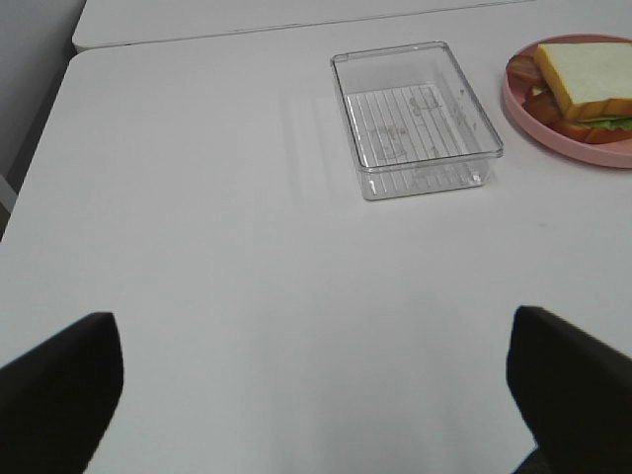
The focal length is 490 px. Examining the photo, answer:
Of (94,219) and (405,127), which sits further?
(405,127)

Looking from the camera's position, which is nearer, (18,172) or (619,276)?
(619,276)

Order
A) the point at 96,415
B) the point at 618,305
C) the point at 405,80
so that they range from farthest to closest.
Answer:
the point at 405,80
the point at 618,305
the point at 96,415

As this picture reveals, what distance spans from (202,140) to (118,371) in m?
0.448

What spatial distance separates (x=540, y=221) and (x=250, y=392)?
0.295 m

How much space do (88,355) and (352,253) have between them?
0.342m

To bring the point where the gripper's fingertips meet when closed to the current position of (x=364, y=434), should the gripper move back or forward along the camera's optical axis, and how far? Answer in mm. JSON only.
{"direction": "forward", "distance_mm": 215}

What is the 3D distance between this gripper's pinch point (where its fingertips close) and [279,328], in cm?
27.8

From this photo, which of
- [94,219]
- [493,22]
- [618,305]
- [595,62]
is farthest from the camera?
[493,22]

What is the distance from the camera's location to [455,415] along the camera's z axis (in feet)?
1.120

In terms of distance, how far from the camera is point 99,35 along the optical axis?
700mm

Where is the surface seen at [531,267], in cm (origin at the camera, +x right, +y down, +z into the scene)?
(18.5, 4.4, 41.7)

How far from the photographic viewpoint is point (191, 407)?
35.5 cm

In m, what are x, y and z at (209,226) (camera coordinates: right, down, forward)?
(-0.099, 0.011, 0.463)

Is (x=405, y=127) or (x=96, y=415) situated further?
(x=405, y=127)

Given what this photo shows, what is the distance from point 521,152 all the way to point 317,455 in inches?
14.04

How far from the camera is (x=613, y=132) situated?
1.603 ft

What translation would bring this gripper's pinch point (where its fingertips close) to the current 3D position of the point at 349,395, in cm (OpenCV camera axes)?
(2.5, 9.9, 23.3)

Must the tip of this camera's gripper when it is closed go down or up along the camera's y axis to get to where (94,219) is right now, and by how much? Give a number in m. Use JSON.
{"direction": "up", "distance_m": 0.028}

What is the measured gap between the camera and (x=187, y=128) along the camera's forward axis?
0.557 meters

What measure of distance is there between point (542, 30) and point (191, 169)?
0.492 meters

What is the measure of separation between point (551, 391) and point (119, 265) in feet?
1.325

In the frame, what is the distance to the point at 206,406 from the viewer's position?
35.4 centimetres

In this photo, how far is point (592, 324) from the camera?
0.380m

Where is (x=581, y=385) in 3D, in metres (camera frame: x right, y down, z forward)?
(0.051, 0.032, 0.093)

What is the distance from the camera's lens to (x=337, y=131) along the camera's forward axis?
0.542m

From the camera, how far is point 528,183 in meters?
0.478
